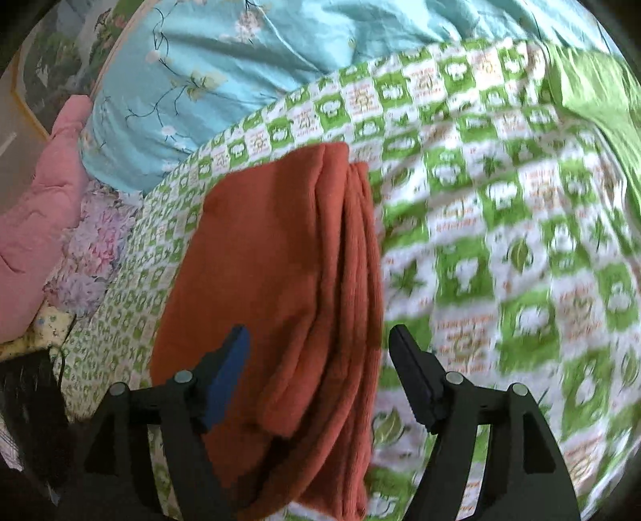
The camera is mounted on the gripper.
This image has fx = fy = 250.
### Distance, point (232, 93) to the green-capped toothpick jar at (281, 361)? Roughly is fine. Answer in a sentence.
I can't answer that: there isn't a green-capped toothpick jar in the photo.

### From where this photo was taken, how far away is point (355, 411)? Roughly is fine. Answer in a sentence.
In camera coordinates, point (355, 411) has a depth of 4 inches.

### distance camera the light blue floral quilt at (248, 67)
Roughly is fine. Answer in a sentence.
In this image, the depth of the light blue floral quilt at (248, 67) is roughly 11 inches.

